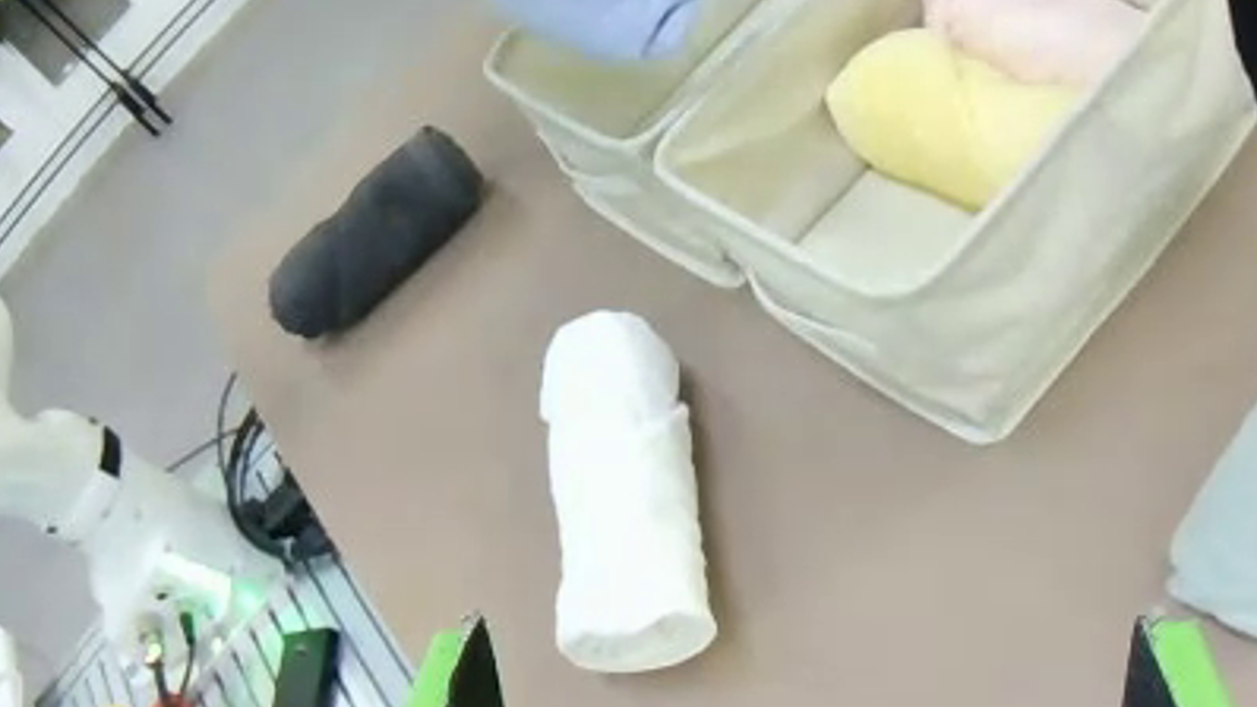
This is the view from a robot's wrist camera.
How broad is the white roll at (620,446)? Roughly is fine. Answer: 8 cm
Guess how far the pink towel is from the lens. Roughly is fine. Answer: 67 cm
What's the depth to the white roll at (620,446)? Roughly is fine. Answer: 63 cm
